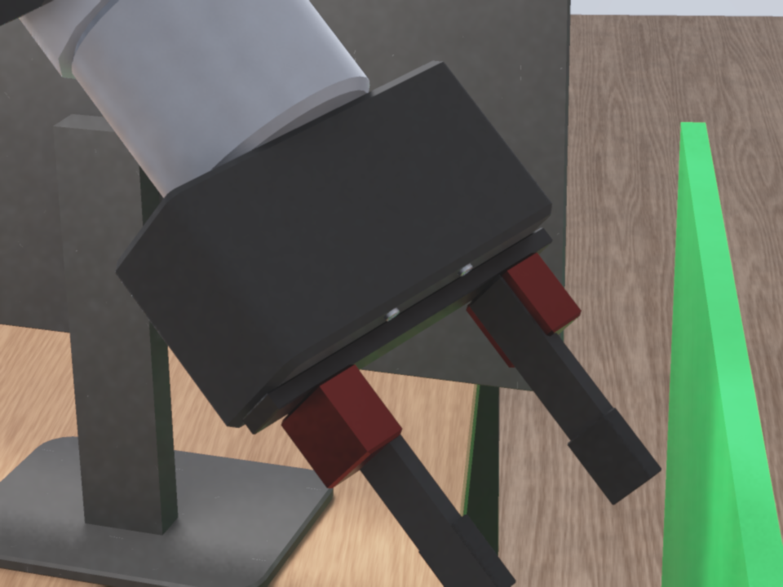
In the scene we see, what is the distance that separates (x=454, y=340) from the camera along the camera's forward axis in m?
1.236

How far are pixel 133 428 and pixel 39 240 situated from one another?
5.22 inches

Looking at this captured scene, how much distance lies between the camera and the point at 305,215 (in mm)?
610

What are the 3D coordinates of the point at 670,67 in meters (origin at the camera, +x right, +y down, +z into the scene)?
(0.641, -0.521, 4.761)

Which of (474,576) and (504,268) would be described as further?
(504,268)

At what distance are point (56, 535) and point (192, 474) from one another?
0.373 feet

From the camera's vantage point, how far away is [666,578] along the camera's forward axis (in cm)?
177.5

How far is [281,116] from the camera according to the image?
614 millimetres

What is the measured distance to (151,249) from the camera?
608mm

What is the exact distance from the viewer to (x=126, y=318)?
1.272m

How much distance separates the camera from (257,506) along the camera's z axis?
1.359 m

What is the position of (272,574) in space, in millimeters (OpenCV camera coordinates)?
(-74, 175, 1287)

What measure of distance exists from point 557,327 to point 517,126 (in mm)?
533

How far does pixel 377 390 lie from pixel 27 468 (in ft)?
0.904

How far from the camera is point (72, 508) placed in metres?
1.360

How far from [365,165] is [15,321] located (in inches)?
29.20

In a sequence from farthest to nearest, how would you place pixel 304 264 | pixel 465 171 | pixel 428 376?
pixel 428 376 → pixel 465 171 → pixel 304 264

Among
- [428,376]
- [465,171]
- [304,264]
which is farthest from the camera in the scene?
[428,376]

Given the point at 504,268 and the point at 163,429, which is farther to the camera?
the point at 163,429

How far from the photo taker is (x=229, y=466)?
55.60 inches

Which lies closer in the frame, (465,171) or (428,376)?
(465,171)

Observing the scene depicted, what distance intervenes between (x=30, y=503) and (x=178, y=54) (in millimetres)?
799

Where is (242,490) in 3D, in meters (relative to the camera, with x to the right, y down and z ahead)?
(-0.099, 0.131, 1.380)
